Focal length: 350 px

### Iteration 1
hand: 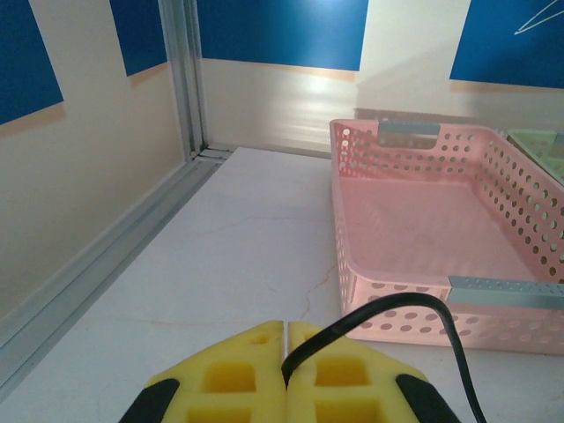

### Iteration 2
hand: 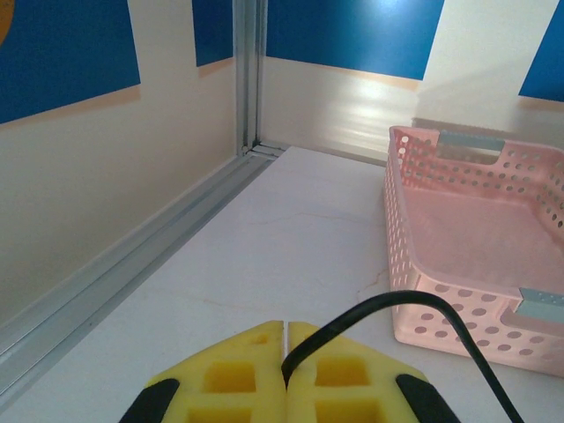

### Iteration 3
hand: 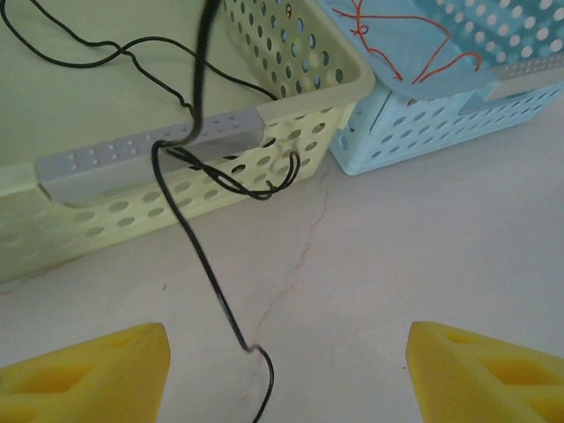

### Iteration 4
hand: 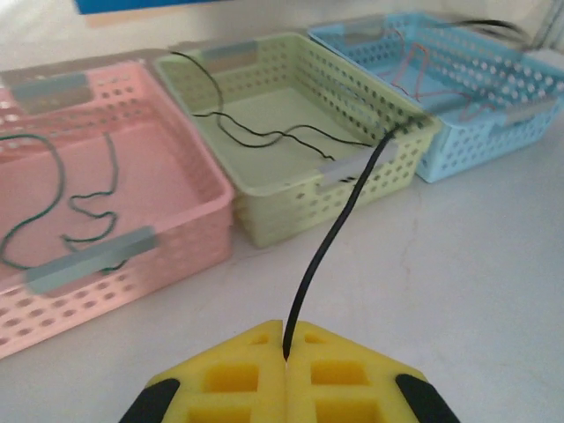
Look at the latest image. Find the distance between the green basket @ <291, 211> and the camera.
301mm.
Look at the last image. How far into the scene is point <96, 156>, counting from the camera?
422mm.
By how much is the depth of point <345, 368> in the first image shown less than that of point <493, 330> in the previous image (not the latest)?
122mm.
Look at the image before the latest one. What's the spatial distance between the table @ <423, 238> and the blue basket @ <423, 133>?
66mm.
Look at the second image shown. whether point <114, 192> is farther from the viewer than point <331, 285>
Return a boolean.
True
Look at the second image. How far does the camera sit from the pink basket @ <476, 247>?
376mm.
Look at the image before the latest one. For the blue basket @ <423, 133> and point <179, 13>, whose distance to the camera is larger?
Point <179, 13>.
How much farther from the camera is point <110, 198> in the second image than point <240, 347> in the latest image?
311mm.
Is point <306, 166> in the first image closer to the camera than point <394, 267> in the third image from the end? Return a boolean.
False
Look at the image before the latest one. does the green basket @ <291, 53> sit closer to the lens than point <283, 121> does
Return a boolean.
False
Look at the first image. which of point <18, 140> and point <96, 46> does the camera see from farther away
Point <96, 46>.
